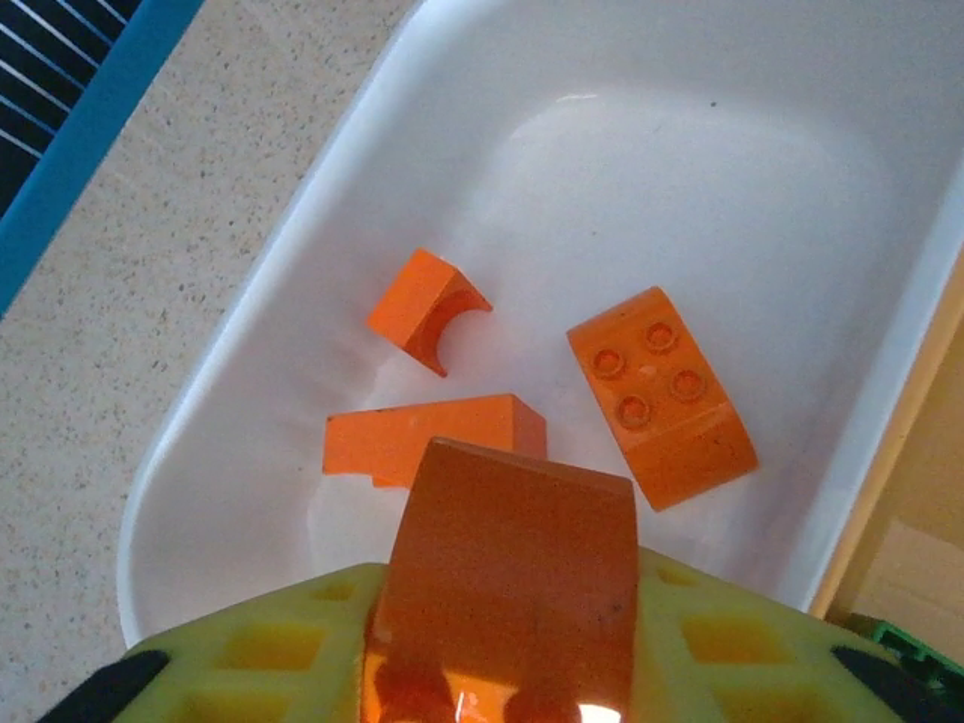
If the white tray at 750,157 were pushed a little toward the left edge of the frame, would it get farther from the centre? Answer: no
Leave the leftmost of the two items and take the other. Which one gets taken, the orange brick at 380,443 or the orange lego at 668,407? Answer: the orange lego
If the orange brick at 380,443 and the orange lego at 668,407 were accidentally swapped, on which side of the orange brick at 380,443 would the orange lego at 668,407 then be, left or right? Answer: left
